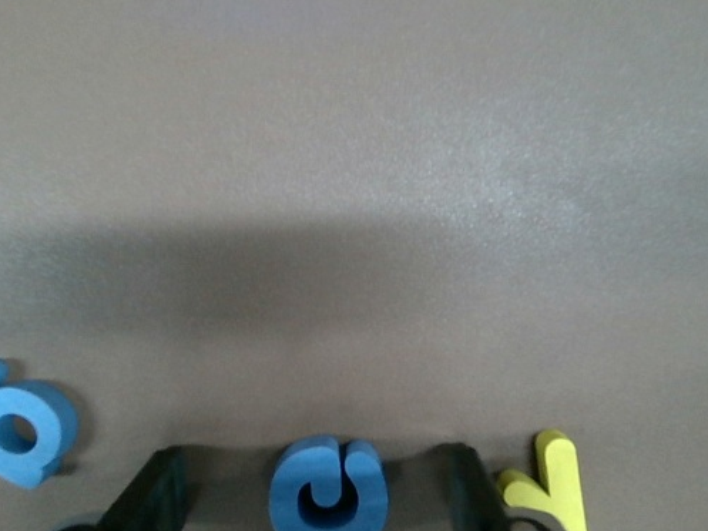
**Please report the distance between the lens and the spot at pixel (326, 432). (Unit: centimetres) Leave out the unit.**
14.7

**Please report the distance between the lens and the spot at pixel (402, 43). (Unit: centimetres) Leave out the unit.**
14.2

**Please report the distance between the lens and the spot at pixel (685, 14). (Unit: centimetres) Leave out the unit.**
14.3

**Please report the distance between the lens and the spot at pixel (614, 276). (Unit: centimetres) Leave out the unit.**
14.6

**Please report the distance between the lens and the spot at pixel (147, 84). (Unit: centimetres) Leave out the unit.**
14.2

